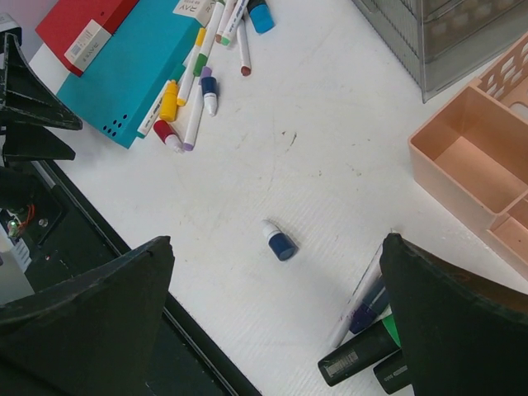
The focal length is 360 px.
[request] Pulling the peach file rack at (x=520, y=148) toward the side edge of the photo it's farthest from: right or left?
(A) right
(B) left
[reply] B
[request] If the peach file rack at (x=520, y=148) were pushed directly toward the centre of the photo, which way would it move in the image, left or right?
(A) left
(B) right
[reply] A
